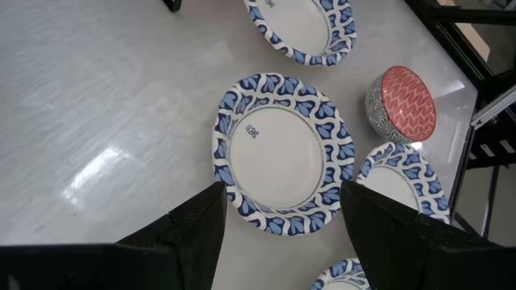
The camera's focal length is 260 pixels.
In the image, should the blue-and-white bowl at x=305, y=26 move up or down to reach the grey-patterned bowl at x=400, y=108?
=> down
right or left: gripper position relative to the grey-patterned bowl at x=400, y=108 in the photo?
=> left
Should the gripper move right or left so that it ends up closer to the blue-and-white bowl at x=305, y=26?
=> right
